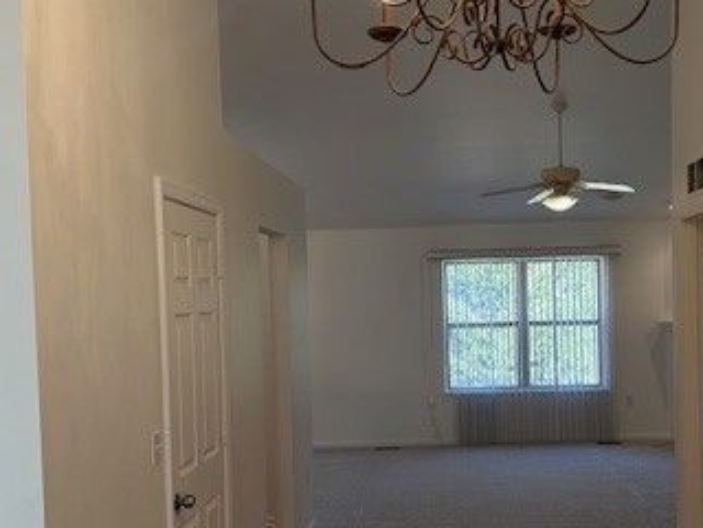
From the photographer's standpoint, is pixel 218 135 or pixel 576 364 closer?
pixel 218 135

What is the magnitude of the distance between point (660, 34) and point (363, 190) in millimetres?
3880

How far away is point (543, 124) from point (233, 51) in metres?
2.55

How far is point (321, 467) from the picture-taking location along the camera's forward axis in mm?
9213

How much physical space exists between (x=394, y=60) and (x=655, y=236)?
508 centimetres

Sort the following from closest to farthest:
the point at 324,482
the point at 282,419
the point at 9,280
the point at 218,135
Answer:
1. the point at 9,280
2. the point at 218,135
3. the point at 282,419
4. the point at 324,482

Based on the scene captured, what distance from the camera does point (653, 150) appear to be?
7.95 metres

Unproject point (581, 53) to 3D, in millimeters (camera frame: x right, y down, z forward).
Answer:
(1533, -1395, 6214)

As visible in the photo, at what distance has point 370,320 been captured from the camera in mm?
10703

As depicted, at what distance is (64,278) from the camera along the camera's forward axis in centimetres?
237

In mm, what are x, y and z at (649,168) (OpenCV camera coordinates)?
(2718, -876, 8380)

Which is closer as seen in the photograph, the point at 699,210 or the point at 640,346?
the point at 699,210

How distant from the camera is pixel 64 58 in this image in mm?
2462

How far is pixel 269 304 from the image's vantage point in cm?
534

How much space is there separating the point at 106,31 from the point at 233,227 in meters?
1.51

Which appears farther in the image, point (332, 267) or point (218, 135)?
point (332, 267)

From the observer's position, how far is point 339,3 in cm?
563

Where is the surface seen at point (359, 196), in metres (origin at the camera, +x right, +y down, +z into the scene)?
(0.09, -0.65, 9.36)

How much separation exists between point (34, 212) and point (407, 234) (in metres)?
8.58

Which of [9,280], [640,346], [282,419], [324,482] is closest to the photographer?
[9,280]

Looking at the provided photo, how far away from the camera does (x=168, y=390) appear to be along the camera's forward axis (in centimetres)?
310

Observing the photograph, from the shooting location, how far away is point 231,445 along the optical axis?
13.0 feet

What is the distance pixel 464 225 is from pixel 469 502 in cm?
408
